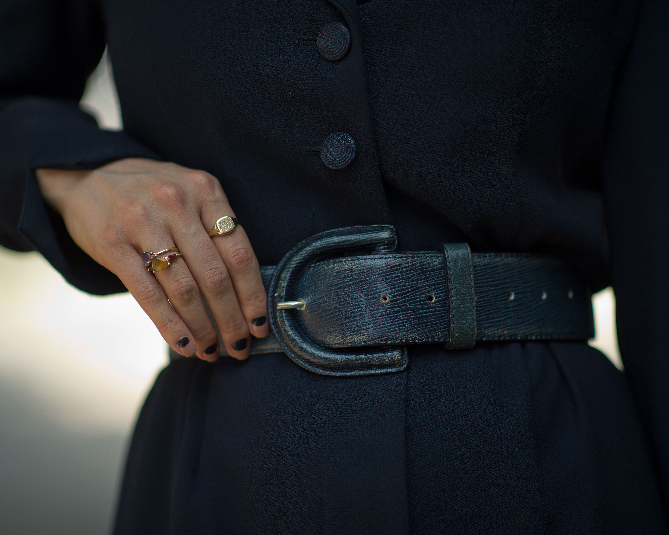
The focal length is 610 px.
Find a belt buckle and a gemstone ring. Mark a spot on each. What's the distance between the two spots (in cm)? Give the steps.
Belt buckle: pixel (293, 305), depth: about 33.5 cm
Gemstone ring: pixel (160, 259), depth: about 33.4 cm
Gap in the image plane: about 7.7 cm
Depth gap = 33.5 - 33.4 = 0.1 cm
Distance = sqrt(gap in the image plane^2 + depth gap^2) = sqrt(7.7^2 + 0.1^2) = 7.7 cm
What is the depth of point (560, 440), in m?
0.346
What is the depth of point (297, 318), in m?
0.341
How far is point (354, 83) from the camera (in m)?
0.330
